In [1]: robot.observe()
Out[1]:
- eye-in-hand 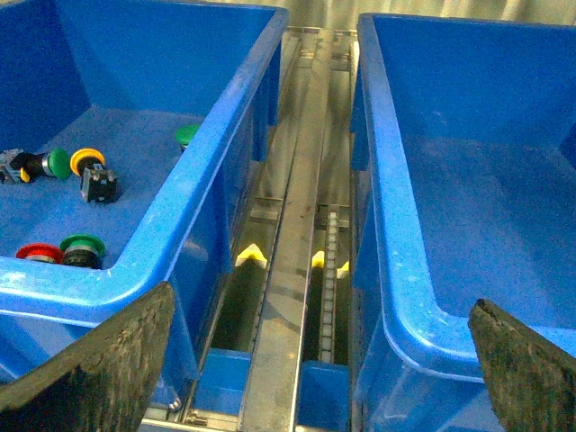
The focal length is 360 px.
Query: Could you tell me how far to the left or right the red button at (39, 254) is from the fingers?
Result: left 238 millimeters
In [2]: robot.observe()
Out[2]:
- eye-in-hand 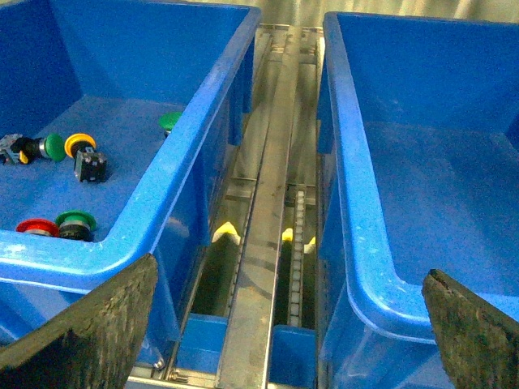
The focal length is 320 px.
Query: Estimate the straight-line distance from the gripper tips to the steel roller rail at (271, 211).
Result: 279 millimeters
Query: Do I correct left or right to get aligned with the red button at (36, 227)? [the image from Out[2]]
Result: left
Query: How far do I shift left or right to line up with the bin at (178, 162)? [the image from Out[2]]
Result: left 56 millimeters
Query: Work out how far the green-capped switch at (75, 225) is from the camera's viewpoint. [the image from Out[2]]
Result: 332 millimeters
